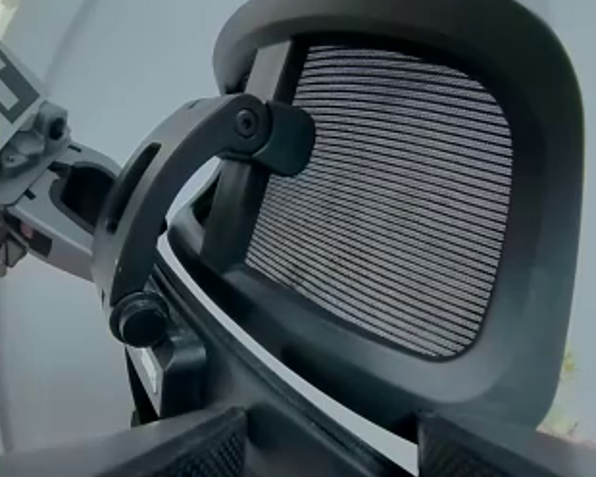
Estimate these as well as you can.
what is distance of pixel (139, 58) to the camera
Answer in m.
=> ~0.541 m.
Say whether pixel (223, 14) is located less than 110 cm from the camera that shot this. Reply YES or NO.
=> YES.
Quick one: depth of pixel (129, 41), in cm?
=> ~52.3 cm.
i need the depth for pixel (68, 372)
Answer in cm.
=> ~57.8 cm.
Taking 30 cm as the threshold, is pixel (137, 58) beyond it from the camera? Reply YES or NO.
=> YES.
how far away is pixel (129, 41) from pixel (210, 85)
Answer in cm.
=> ~20.4 cm.
